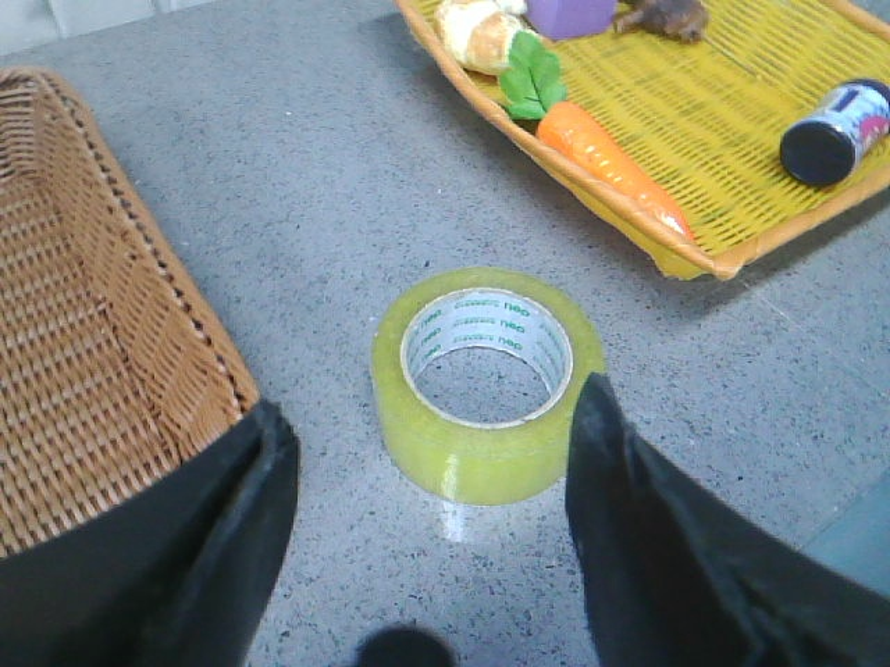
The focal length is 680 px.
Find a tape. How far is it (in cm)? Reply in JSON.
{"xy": [495, 309], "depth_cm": 35.8}
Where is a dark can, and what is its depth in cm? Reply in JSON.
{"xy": [823, 146], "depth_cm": 43.5}
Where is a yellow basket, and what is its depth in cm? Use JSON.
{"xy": [700, 111], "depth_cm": 51.7}
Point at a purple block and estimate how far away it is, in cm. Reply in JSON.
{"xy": [573, 24], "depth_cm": 55.9}
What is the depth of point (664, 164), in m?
0.475
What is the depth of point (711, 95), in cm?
53.1
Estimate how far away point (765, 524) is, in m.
0.321
